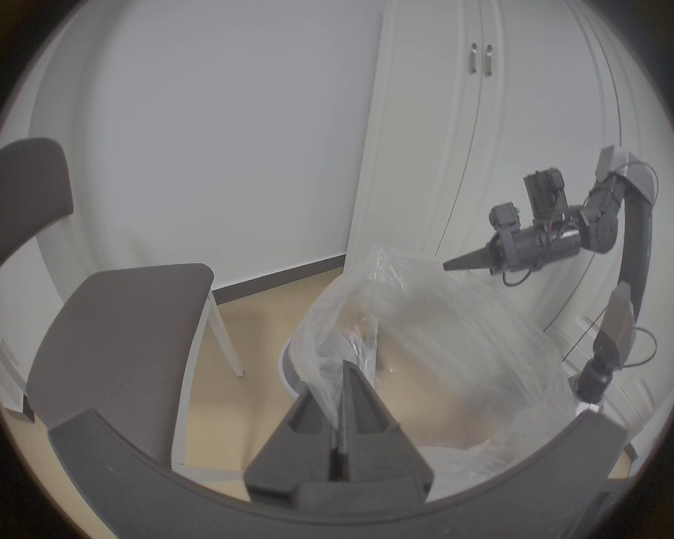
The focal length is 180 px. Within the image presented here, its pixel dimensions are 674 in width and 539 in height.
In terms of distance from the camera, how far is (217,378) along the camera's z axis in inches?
19.82

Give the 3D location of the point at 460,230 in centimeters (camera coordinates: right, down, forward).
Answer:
(35.6, -11.4, 45.1)

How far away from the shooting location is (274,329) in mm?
738

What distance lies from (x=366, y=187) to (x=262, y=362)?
0.781m

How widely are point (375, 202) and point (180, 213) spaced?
730mm

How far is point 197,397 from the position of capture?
426 millimetres

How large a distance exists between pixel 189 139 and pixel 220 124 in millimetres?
119

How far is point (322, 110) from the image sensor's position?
2.034 ft

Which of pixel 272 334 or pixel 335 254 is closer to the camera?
pixel 272 334

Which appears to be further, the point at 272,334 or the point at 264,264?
the point at 264,264

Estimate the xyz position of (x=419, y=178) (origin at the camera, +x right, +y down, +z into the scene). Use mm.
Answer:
(262, -289, 505)

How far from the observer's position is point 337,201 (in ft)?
3.096

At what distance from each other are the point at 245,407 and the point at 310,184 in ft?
3.023

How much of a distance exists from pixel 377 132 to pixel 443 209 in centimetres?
37.8

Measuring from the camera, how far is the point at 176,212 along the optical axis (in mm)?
499

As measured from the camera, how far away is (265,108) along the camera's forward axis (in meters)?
0.501

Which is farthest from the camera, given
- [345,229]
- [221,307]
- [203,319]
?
[345,229]

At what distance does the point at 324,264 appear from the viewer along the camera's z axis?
3.681ft

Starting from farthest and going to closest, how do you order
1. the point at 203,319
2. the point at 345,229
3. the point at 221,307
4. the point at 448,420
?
the point at 345,229, the point at 221,307, the point at 448,420, the point at 203,319

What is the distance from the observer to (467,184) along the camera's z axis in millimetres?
398

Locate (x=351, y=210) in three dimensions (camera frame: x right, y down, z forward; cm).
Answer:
(8.5, -35.4, 103.3)

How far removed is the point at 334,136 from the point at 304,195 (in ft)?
1.037

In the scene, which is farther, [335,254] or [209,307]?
[335,254]
